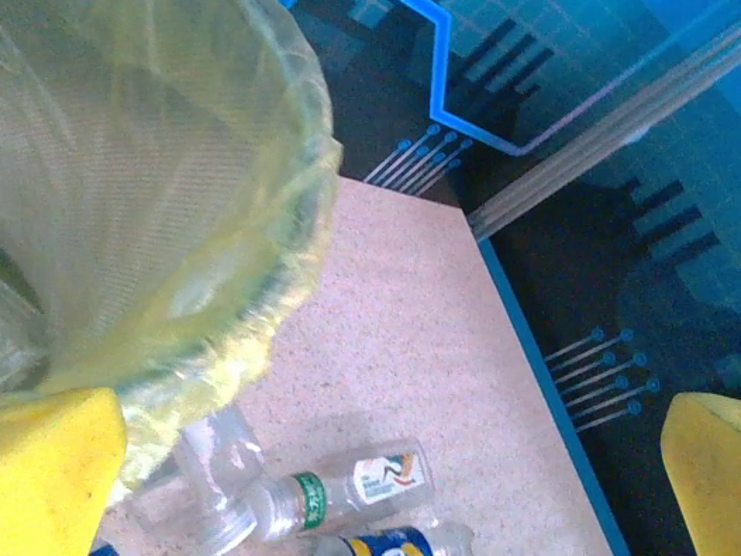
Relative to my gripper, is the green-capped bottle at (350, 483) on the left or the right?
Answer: left
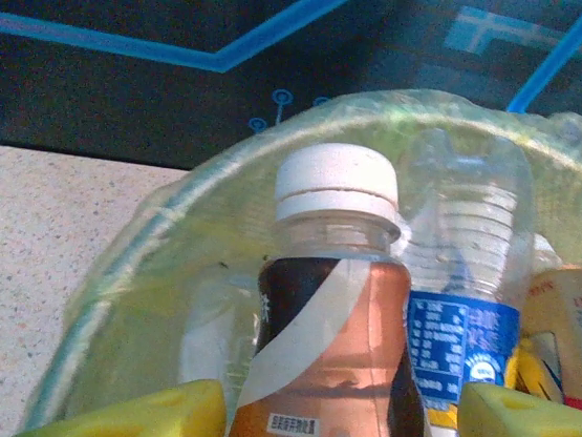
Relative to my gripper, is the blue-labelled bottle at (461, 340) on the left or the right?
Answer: right
